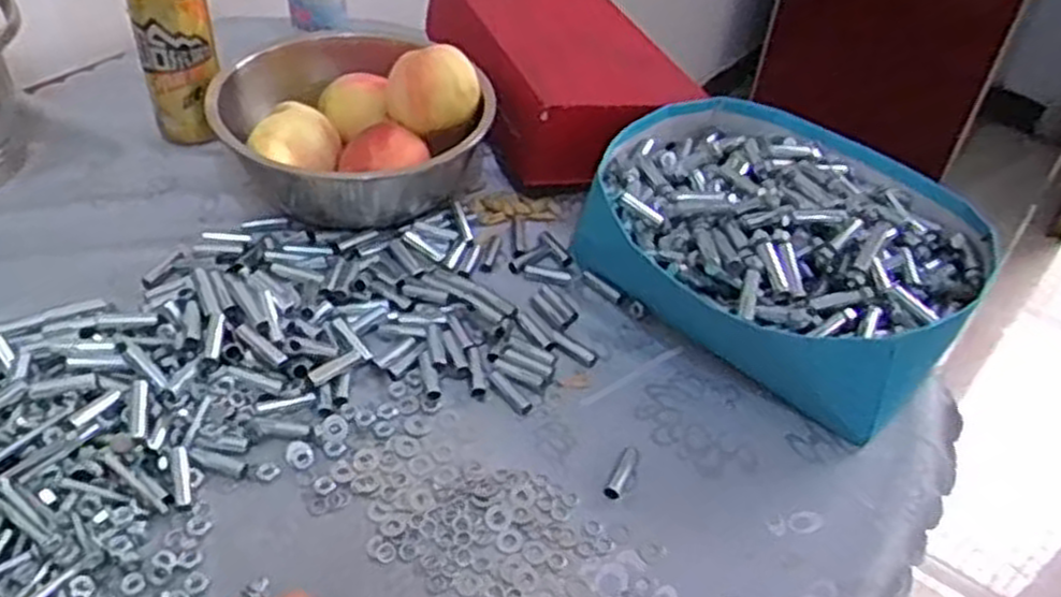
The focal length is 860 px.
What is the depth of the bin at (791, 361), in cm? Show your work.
Edges: (620, 131), (949, 351)
Actual size ≈ 32.3 cm
Size in the image = √((949 − 620)² + (351 − 131)²) = 396 px
Depth = focal length × actual size ÷ size in the image = 860 × 32.3 ÷ 396 = 70.1 cm
